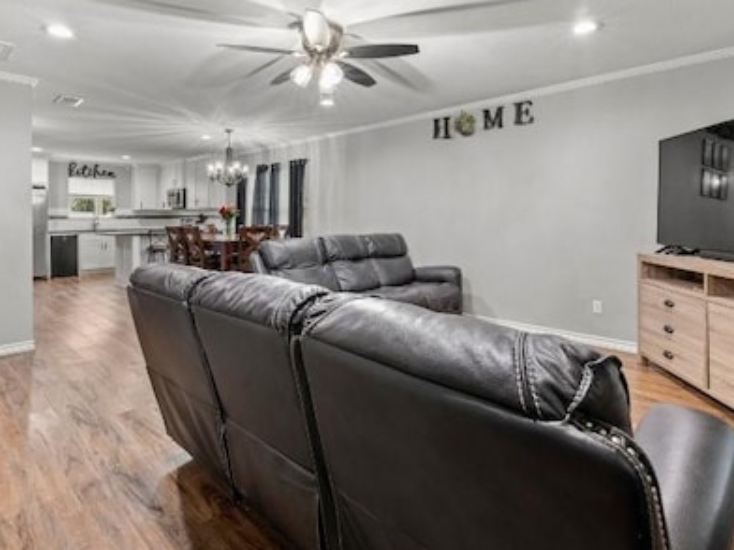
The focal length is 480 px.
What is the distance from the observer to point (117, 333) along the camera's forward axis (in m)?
4.82

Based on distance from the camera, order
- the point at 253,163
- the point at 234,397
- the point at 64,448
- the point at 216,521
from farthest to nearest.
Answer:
the point at 253,163 > the point at 64,448 > the point at 216,521 > the point at 234,397

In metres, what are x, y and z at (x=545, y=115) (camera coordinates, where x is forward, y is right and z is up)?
(4.53, 1.74, 1.58)

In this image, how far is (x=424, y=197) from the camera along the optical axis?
5.74m

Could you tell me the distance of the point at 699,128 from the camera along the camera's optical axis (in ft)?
11.8

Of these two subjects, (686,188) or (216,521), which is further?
(686,188)

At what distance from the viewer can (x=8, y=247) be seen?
161 inches

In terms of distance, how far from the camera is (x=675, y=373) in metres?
3.36

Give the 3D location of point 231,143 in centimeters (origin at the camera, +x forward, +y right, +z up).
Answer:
(775, -226, 222)

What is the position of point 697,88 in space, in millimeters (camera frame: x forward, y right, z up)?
(3653, 2610, 1483)

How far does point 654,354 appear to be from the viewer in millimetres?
3619

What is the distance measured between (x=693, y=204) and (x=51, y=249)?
960 centimetres

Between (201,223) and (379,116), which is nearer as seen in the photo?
(379,116)

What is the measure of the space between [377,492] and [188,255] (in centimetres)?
653

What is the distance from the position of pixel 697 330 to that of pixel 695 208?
894 millimetres

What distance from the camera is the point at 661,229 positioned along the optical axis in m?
3.76

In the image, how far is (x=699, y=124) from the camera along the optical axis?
12.1ft

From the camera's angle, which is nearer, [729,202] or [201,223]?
[729,202]

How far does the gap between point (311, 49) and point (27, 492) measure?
2.55m

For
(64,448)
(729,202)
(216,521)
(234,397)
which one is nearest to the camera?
(234,397)

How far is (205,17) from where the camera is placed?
9.21ft

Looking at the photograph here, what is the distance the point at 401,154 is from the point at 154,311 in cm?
454

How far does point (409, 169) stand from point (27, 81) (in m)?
3.96
